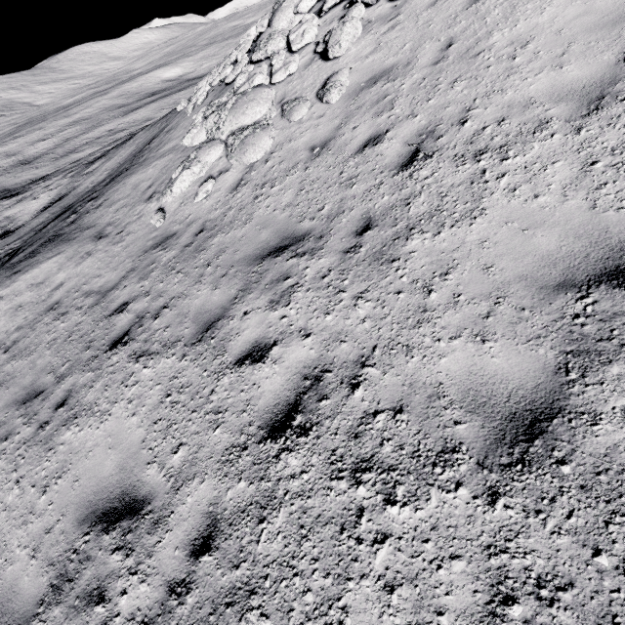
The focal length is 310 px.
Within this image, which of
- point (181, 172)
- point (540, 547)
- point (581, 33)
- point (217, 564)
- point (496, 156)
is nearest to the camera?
point (540, 547)

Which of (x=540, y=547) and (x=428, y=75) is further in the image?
(x=428, y=75)

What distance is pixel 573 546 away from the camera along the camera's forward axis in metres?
2.05

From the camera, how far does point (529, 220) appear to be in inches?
135

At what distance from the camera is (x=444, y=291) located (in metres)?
3.42

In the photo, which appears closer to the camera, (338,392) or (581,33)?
(338,392)

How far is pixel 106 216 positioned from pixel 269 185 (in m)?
7.82

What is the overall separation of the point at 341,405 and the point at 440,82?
5.66m

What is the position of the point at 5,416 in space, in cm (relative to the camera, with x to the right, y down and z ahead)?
(-599, 203, 610)

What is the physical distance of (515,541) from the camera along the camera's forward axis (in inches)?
85.7

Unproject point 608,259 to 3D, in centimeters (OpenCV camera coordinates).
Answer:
(274, -49, 289)

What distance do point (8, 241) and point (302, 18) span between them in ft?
63.9

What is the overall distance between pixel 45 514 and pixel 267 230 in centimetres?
526

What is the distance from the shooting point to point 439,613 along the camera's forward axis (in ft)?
7.04

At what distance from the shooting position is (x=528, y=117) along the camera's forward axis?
4125 millimetres

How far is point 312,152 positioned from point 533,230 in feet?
14.7

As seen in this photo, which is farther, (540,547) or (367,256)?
(367,256)

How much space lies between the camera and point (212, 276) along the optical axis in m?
5.64

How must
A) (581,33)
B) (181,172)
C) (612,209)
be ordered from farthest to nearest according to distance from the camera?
1. (181,172)
2. (581,33)
3. (612,209)

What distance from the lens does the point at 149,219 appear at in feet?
29.3

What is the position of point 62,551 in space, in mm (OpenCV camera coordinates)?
(-3025, 2883, 3773)

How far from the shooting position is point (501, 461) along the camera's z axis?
96.1 inches

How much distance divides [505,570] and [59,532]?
497 cm
